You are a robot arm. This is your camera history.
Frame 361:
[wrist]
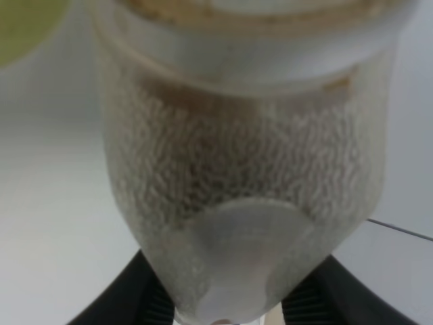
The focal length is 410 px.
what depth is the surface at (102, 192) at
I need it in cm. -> approximately 24.6 centimetres
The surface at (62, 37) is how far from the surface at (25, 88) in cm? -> approximately 3.1 centimetres
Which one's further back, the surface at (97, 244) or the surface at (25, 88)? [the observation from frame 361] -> the surface at (97, 244)
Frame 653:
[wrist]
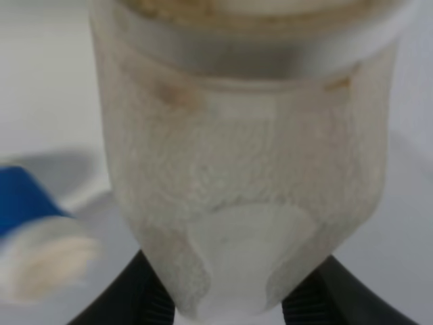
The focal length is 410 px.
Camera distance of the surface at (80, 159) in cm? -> approximately 38.9 centimetres
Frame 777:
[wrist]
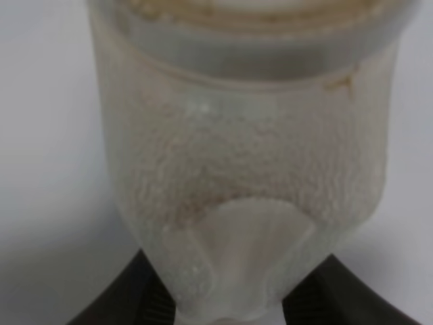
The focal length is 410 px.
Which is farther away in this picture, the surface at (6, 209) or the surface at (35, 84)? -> the surface at (35, 84)
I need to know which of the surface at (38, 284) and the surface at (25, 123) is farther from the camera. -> the surface at (25, 123)
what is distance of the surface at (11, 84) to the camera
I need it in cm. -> approximately 19.7 centimetres
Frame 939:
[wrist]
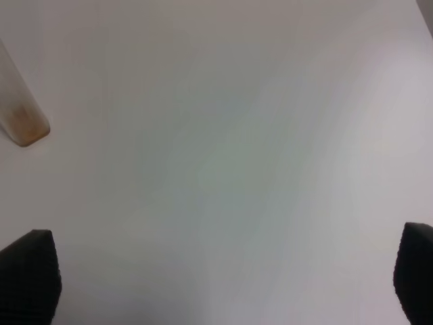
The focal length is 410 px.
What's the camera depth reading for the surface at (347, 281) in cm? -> approximately 35.8 centimetres
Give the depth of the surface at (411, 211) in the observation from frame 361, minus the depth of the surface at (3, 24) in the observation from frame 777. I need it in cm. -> 11.2 centimetres
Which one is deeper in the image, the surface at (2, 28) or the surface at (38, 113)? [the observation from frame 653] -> the surface at (38, 113)
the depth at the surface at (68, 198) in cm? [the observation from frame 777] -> approximately 17.5 centimetres
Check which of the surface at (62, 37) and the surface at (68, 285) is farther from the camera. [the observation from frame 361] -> the surface at (68, 285)
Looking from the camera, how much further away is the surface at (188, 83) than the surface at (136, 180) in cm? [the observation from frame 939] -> approximately 9.1 centimetres
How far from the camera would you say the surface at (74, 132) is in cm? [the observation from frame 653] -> approximately 35.1 centimetres
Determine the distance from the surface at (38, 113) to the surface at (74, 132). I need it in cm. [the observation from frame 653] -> approximately 4.6 centimetres
